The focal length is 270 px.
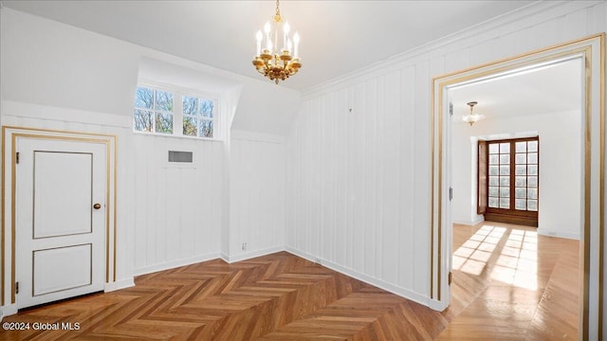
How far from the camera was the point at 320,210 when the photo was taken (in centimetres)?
415

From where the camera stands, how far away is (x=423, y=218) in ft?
9.45

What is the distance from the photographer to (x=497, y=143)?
7699mm

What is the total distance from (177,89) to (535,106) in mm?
6762

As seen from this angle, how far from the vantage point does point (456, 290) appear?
3178 mm

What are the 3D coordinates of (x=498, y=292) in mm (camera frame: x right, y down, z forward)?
(2280, 1426, 3135)

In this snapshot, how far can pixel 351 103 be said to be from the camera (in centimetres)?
368

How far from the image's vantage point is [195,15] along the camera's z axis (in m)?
2.40

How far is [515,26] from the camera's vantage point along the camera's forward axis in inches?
90.3

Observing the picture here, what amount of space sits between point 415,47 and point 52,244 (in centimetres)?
436

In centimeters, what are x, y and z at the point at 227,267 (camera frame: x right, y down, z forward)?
(-111, 141, 389)

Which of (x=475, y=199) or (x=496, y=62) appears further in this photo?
(x=475, y=199)

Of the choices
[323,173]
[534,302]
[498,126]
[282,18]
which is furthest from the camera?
[498,126]

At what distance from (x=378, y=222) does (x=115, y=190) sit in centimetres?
315

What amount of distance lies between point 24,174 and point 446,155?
166 inches

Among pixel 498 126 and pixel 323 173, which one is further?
pixel 498 126

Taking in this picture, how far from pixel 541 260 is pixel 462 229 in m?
2.35

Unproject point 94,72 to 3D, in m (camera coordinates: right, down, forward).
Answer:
(-2.20, -1.03, 2.82)

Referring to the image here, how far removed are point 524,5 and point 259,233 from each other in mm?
4164

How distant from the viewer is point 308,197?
434 centimetres

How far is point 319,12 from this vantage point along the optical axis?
230cm

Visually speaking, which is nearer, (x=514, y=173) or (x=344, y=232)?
(x=344, y=232)

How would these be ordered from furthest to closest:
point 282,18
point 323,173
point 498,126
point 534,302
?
1. point 498,126
2. point 323,173
3. point 534,302
4. point 282,18
